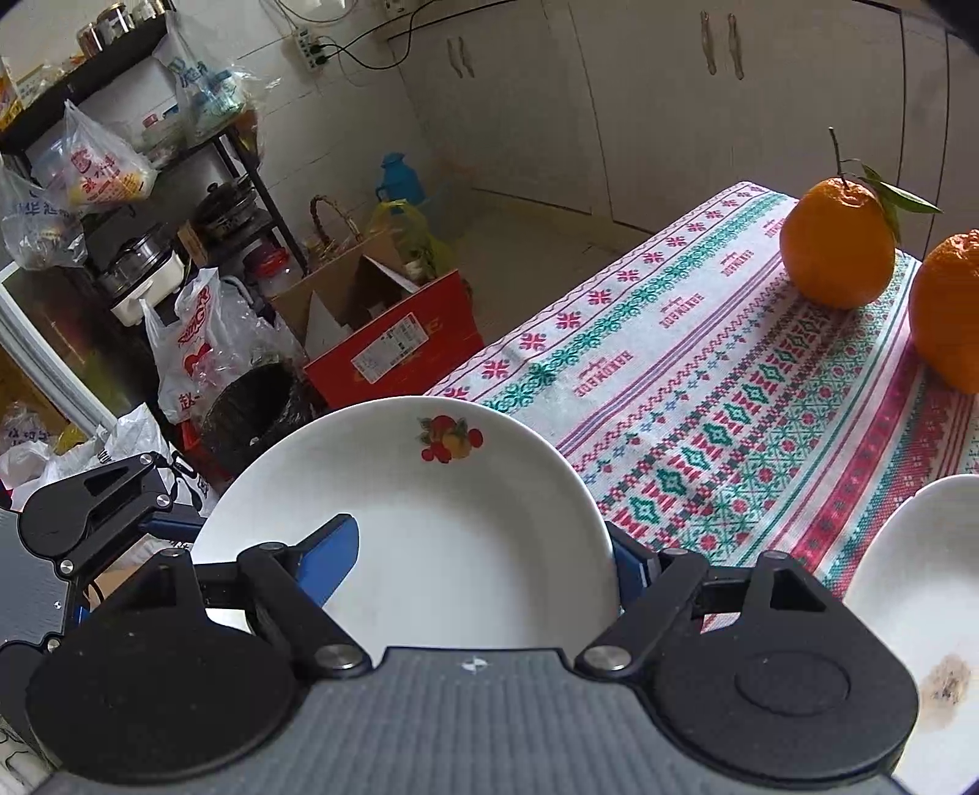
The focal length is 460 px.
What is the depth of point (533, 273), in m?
1.307
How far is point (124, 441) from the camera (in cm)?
57.7
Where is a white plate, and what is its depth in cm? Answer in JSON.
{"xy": [487, 548], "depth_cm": 15.3}
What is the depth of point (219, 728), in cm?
3.8
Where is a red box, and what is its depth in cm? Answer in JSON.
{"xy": [352, 285], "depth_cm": 96.4}
